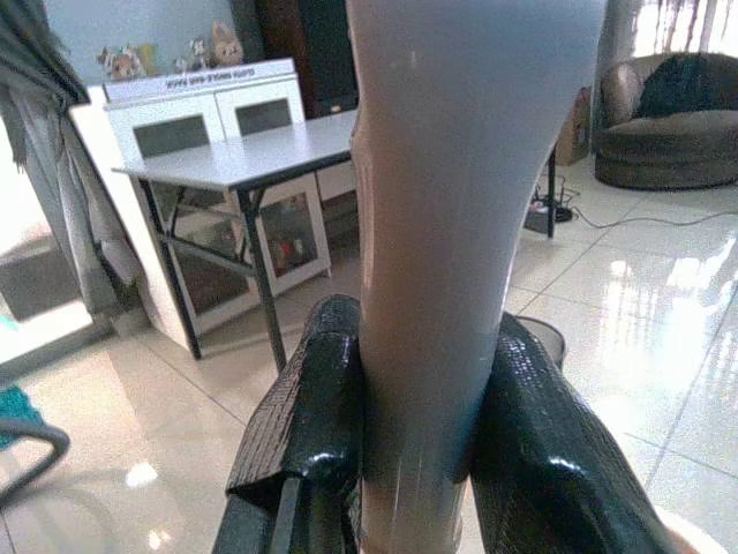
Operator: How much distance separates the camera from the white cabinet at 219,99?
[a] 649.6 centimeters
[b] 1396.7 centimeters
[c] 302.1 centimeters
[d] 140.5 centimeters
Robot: d
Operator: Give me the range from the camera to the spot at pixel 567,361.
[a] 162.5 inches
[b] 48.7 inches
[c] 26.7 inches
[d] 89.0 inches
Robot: b
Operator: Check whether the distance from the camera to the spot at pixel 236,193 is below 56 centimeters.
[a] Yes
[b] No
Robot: b
